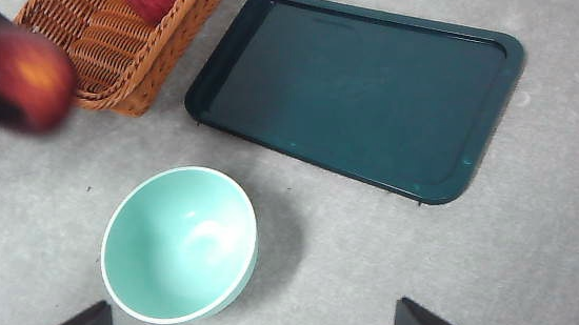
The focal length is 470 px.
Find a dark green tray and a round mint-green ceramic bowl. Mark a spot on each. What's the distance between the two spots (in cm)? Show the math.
Dark green tray: pixel (386, 99), depth ≈ 40.1 cm
Round mint-green ceramic bowl: pixel (178, 254), depth ≈ 39.1 cm
Gap across the image ≈ 21.7 cm
Depth gap = 40.1 - 39.1 = 1.0 cm
Total distance = √(gap across the image² + depth gap²) = √(21.7² + 1.0²) = 21.7 cm
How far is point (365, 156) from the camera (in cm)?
38.5
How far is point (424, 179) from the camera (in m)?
0.36
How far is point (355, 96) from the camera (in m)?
0.41
